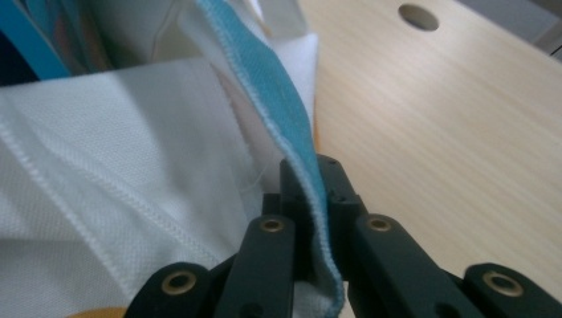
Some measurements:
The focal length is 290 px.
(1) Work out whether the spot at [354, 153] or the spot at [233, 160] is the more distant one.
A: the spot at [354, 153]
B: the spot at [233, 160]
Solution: A
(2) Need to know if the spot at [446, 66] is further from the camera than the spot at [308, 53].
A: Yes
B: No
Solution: A
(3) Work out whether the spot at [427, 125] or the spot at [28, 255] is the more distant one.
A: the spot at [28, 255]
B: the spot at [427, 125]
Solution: B
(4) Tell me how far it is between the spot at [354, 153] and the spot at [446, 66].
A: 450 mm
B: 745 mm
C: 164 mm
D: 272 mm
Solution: C
